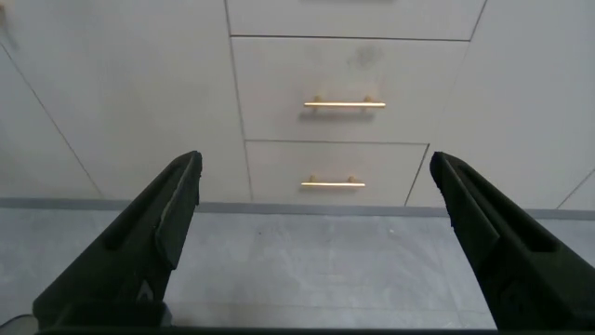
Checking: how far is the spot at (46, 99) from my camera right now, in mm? It's 592 mm away.
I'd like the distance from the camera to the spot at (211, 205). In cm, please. Around 87.9 cm.
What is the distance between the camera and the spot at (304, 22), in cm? Roughly 50.0 cm from the viewpoint.
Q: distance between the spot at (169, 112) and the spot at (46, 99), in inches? Just about 9.2 in.
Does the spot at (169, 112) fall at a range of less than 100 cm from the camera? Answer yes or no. yes
